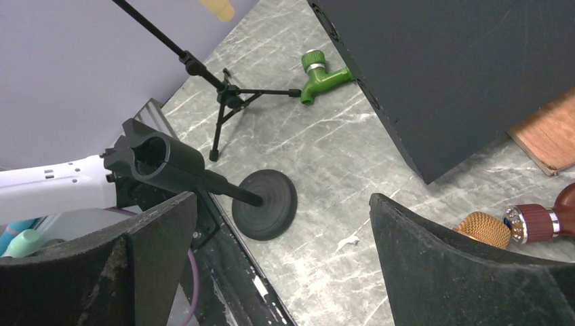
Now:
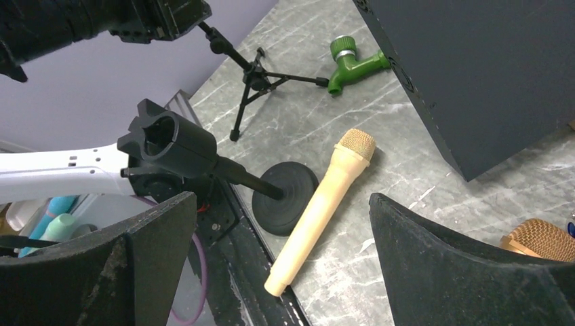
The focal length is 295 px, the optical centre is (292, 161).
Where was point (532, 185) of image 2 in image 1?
[480, 185]
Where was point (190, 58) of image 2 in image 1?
[161, 66]
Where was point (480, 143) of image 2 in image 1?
[436, 151]
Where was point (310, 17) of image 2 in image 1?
[280, 29]
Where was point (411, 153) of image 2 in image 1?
[379, 159]
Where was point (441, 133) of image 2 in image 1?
[404, 144]
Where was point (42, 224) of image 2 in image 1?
[2, 241]
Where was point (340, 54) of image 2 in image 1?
[310, 67]
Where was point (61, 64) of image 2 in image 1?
[23, 75]
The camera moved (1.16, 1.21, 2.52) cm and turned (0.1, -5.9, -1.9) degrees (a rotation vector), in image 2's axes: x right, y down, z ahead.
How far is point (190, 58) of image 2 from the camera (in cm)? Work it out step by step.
In image 1: (161, 66)
Lens distortion: small
With the camera's turn undone = (161, 66) rotated by (-0.1, 5.9, 1.9) degrees = (199, 67)
Parallax in x = 199 − 190 = 9 px, too small to triangulate
Estimated depth ≈ 65.7 cm
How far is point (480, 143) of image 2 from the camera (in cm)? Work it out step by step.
In image 1: (436, 151)
Lens distortion: small
With the camera's turn undone = (436, 151) rotated by (-0.1, 5.9, 1.9) degrees = (476, 157)
Parallax in y = 157 − 143 = 14 px
Pixels from centre = 157 − 161 = -4 px
Depth = (focal length × move down − pixels from centre × move ahead) / parallax = (295 × 1.21 − (-4) × 2.52) / 14 = (356.95 − (-10.08)) / 14 = 367.03 / 14 = 26.2 cm
